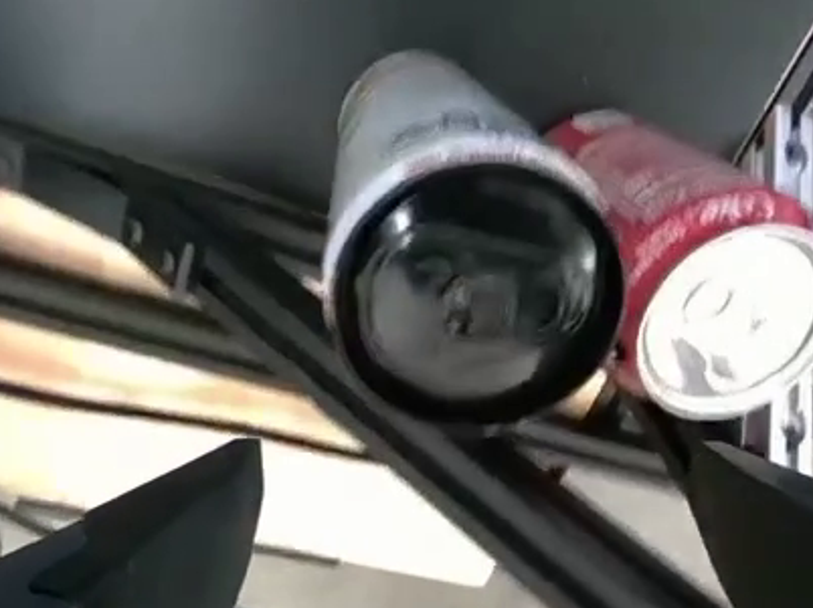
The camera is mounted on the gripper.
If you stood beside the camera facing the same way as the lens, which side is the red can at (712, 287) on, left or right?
right
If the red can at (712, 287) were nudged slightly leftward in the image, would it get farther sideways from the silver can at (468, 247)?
no
